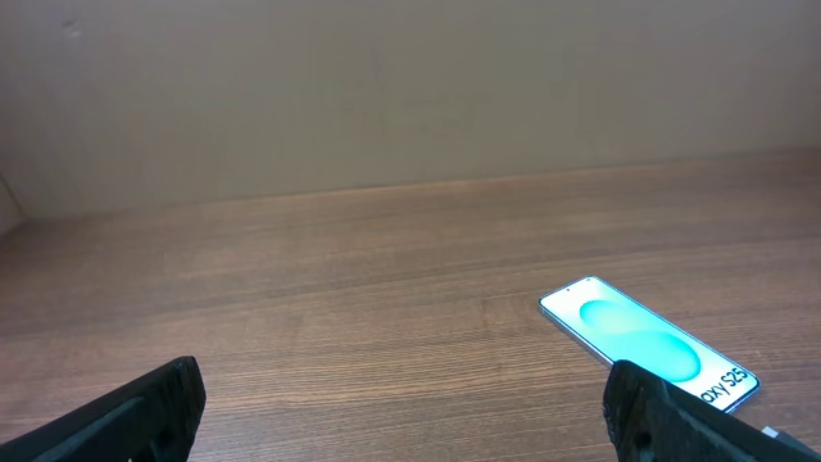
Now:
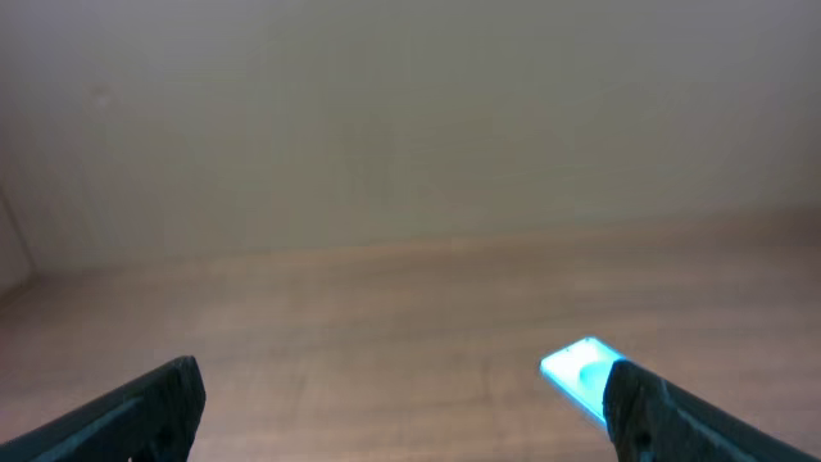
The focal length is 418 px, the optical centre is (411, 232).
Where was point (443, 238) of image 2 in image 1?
[442, 178]
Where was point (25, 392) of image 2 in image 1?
[21, 333]
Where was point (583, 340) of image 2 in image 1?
[584, 280]
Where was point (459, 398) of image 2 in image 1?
[458, 334]
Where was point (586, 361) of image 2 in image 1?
[587, 299]
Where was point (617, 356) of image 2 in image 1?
[619, 291]
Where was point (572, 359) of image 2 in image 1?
[573, 298]
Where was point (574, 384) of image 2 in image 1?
[573, 321]
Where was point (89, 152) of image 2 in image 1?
[64, 89]
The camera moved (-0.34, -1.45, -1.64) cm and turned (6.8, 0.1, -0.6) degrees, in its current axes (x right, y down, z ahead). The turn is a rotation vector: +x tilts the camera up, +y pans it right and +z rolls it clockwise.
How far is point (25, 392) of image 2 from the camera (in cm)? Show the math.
Match in image 1: (21, 333)
Lens distortion: small
Without the rotation = (21, 333) rotated by (-6.8, -0.1, 0.6) degrees = (4, 383)
Parallax in x = 4 - 25 = -21 px
Pixels from centre = 4 - 411 = -407 px
Depth = (focal length * move right - pixels from centre * move ahead) / parallax = (418 * (-0.34) - (-407) * (-1.64)) / (-21) = (-142.12 - 667.48) / (-21) = -809.6 / (-21) = 38.6 cm
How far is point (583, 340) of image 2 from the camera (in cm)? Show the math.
Match in image 1: (584, 280)
Lens distortion: small
Without the rotation = (584, 280) rotated by (-6.8, -0.1, 0.6) degrees = (586, 333)
Parallax in y = 333 - 340 = -7 px, too small to triangulate
Depth by eye: about 40.7 cm
